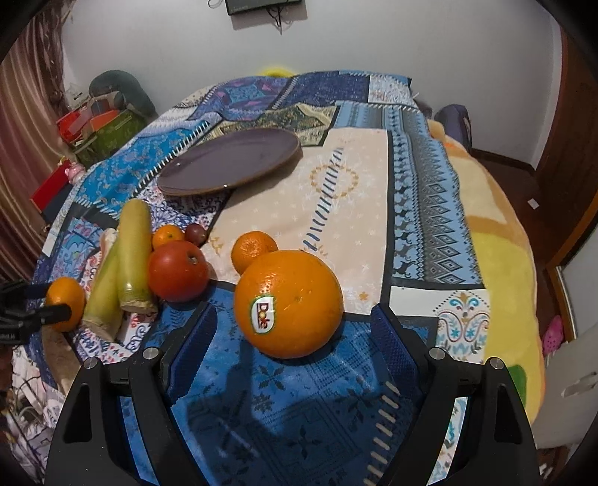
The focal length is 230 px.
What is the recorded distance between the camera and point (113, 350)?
137 mm

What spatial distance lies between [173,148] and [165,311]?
12.30 inches

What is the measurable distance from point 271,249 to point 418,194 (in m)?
0.164

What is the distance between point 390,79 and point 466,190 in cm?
40.0

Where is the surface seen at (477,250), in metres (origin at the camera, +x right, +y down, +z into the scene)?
(0.170, 0.003, 0.161)

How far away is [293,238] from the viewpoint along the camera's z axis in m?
0.201

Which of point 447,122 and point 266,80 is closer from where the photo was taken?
point 266,80

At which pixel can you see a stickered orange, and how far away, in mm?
(290, 303), 116 mm

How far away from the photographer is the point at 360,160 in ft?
0.838

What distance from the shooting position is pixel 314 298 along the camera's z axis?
120 mm

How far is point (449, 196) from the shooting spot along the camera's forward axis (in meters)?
0.206

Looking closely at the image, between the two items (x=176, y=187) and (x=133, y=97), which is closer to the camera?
(x=176, y=187)

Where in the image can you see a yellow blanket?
[497,243]

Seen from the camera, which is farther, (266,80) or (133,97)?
(133,97)

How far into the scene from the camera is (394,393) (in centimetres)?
11.6

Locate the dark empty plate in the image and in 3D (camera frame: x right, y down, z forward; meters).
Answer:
(232, 161), at (-0.082, -0.118, 0.293)

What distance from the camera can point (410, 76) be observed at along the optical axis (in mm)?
929

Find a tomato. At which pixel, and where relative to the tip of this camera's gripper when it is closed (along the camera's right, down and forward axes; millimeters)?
(178, 271), offset (-81, -20, 19)

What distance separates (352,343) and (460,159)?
28.8 centimetres

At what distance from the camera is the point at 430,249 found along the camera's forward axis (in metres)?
0.170

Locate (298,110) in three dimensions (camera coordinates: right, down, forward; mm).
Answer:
(12, -267, 396)

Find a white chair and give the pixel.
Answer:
[568, 393]
